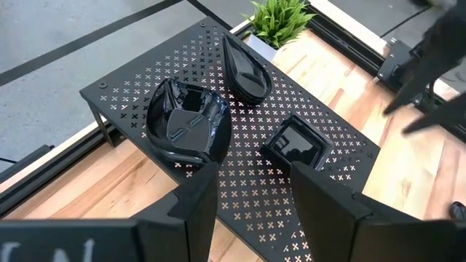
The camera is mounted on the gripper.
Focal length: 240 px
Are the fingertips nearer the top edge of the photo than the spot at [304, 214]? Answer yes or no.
Yes

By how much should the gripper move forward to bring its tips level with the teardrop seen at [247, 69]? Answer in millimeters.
202 mm

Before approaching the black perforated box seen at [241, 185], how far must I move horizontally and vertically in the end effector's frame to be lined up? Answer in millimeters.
4 mm to the left / 82 mm down

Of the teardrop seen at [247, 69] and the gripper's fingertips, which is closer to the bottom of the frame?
The gripper's fingertips

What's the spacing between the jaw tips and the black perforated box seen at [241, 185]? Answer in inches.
6 in

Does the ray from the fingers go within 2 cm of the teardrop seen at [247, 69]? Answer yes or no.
No

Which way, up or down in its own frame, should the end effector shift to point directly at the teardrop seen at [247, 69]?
Up

